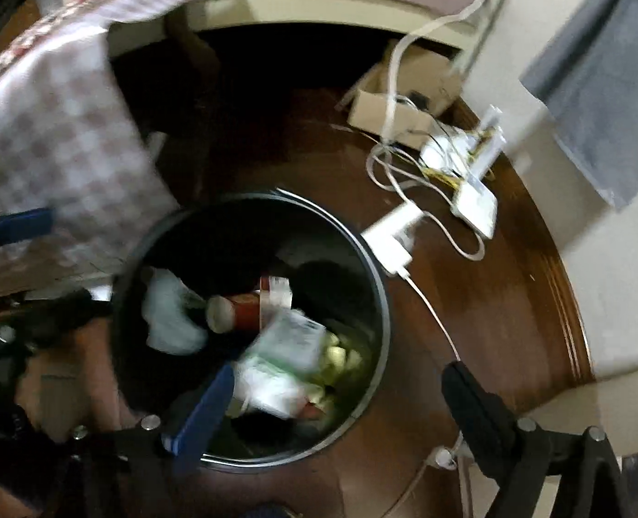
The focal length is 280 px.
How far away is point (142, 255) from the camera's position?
22.3cm

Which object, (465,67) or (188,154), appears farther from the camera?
(465,67)

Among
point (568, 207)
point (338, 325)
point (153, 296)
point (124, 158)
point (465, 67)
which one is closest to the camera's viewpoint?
point (124, 158)

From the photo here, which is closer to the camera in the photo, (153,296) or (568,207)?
(153,296)

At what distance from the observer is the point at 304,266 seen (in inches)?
13.34

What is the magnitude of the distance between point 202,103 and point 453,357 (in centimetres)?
79.2

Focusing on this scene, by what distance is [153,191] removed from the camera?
7.97 inches

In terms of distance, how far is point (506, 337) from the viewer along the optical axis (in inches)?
18.24

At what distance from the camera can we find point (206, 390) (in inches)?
3.51

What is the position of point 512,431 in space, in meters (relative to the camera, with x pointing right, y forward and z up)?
(0.057, 0.057, -0.049)

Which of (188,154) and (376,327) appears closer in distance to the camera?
(376,327)

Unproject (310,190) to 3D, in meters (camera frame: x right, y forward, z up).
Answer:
(-0.019, 0.589, 0.146)

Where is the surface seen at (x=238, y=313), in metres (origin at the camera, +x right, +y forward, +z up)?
(-0.106, 0.353, -0.069)

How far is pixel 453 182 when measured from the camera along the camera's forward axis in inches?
22.71

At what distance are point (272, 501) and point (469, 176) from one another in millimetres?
768

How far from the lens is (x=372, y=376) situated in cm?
18.7

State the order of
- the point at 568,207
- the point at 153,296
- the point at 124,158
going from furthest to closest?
1. the point at 568,207
2. the point at 153,296
3. the point at 124,158

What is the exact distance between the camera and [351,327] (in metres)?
0.299

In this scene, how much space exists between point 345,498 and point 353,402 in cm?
29.3

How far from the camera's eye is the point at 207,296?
0.362 metres

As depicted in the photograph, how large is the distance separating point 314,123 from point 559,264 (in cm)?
70.8

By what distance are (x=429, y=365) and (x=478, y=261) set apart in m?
0.260

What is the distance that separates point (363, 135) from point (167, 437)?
754 millimetres
